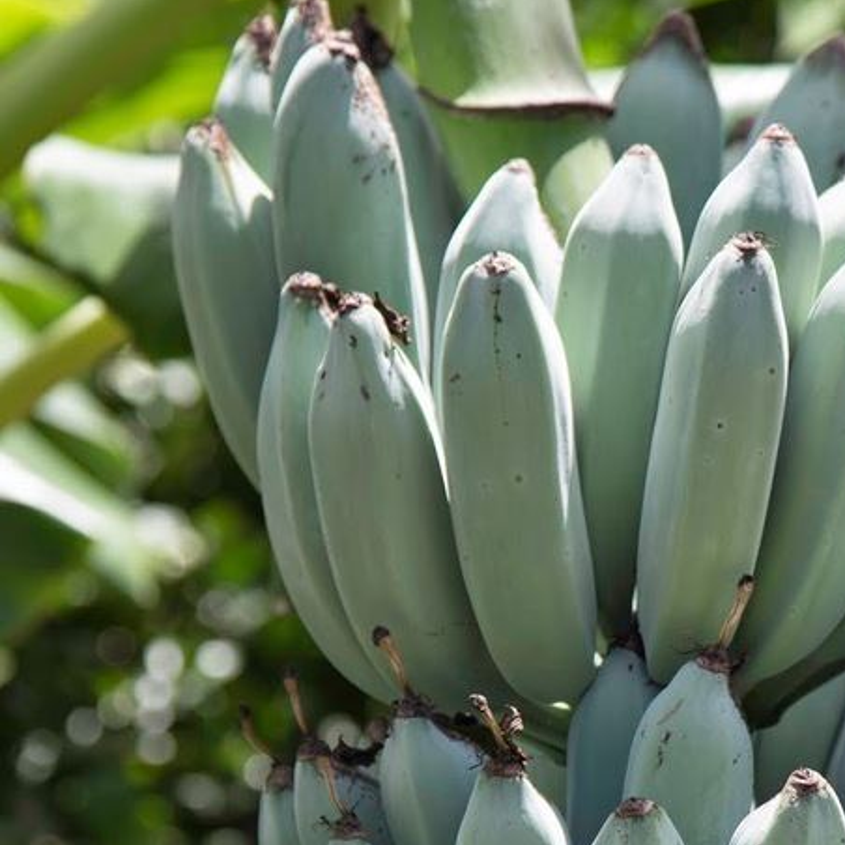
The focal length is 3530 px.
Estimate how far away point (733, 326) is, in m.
1.10
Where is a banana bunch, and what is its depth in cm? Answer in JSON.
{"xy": [720, 830], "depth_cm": 108.8}
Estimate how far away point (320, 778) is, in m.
1.14
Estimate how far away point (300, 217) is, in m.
1.18
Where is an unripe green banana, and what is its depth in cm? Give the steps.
Location: (619, 356)
Edge pixels: (606, 629), (630, 148)
Apparent size = sqrt((630 - 606)^2 + (629 - 148)^2) = 482 px
True size: about 15.7 cm
Distance from the camera = focal length * true size / apparent size = 3530 * 15.7 / 482 = 115.0 cm
